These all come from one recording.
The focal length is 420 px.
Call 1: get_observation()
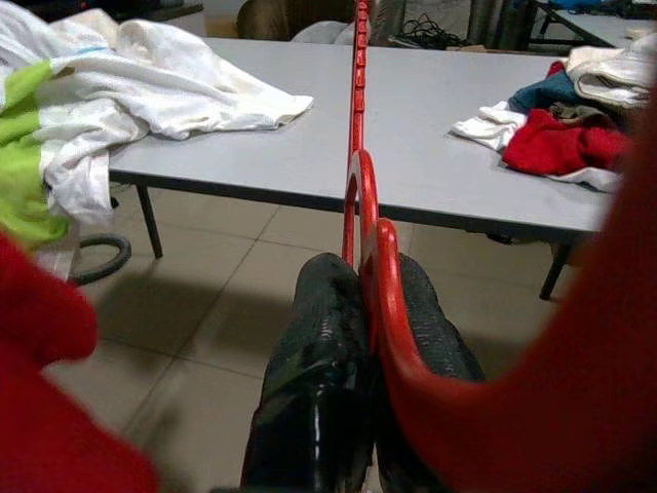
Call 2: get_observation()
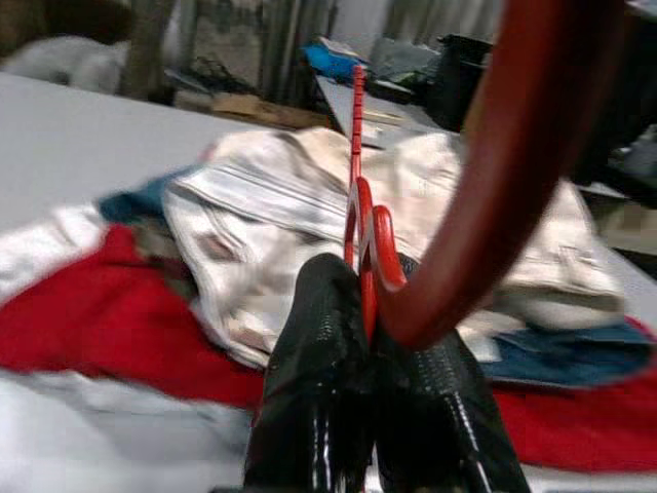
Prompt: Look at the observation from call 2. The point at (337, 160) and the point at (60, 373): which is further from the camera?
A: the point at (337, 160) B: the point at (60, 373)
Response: A

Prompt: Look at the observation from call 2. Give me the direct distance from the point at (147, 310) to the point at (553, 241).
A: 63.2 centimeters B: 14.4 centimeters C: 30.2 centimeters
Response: C

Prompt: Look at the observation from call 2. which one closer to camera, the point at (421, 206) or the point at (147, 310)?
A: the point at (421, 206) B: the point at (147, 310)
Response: B

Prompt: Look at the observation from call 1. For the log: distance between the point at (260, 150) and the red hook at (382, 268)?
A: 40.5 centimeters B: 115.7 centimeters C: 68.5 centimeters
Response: A

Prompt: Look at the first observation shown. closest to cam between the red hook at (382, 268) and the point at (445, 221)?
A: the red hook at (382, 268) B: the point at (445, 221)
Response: A

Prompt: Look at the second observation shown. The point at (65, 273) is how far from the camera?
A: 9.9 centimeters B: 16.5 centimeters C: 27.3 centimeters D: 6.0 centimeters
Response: C

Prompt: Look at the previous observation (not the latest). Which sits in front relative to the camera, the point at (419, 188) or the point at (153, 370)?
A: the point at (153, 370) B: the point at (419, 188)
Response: B

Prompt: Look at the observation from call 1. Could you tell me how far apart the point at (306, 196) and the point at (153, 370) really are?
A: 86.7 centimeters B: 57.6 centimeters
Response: A

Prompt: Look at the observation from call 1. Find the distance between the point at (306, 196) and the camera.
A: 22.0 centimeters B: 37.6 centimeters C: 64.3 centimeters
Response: B

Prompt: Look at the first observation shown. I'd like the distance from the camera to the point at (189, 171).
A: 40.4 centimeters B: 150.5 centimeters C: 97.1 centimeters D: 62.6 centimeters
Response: A

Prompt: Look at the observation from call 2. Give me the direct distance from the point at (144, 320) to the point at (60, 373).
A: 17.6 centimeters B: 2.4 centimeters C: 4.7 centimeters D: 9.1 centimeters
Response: C

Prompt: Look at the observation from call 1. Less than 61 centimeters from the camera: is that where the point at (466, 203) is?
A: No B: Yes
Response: B

